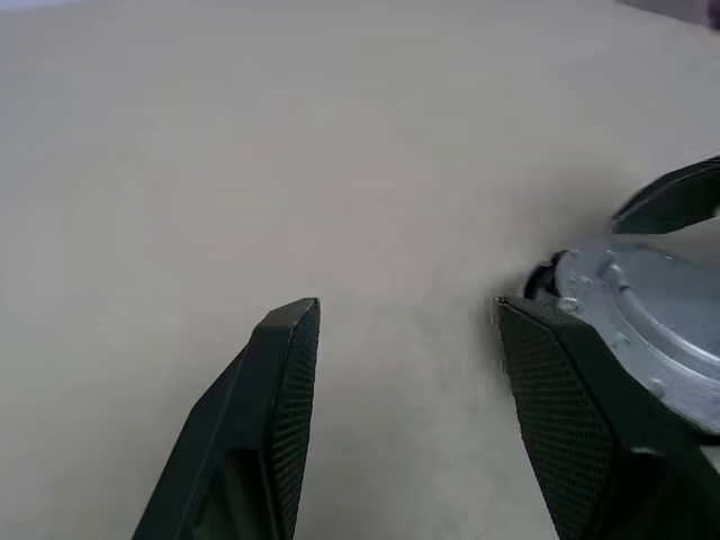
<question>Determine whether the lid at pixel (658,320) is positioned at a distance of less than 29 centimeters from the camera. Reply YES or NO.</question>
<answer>YES</answer>
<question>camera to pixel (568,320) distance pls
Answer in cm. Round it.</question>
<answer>8 centimeters</answer>
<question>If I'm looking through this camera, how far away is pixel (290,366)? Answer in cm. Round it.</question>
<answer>7 centimeters</answer>
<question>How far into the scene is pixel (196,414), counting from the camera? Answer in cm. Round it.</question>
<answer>6 centimeters</answer>
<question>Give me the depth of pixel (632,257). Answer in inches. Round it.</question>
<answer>8 inches</answer>
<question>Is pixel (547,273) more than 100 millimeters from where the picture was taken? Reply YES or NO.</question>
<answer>YES</answer>
